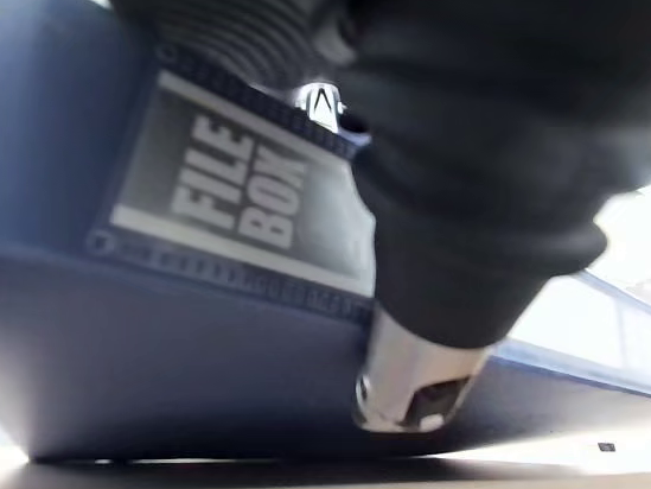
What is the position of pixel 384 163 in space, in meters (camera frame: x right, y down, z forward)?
(0.011, -0.014, 0.065)

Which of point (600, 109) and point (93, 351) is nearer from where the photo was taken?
point (600, 109)

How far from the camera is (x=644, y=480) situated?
0.150 meters

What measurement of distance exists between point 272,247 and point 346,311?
2.4 centimetres

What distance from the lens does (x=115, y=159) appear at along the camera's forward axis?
0.078 metres

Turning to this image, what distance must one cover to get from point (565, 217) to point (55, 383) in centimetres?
14.1

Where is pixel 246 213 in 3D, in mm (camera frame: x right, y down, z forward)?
(-18, -7, 86)

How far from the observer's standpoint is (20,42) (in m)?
0.080

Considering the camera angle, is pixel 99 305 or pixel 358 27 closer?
pixel 358 27

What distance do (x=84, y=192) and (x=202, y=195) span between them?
0.071ft

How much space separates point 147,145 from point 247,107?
23mm

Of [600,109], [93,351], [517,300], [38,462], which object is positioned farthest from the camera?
[38,462]

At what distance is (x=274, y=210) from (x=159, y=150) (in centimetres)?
2.7

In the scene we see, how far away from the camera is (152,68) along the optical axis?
83 millimetres

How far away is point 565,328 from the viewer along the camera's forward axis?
0.426 feet

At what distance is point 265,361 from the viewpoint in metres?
0.103

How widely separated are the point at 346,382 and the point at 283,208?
0.058m

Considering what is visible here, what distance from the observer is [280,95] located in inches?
3.50

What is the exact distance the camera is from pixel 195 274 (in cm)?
8.1

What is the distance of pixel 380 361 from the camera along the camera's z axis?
0.090 metres

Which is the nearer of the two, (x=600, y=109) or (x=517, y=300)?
(x=600, y=109)

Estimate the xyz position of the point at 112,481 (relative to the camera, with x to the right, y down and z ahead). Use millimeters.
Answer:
(-77, 85, 129)

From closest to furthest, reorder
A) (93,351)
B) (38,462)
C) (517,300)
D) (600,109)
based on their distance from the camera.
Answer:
(600,109)
(517,300)
(93,351)
(38,462)
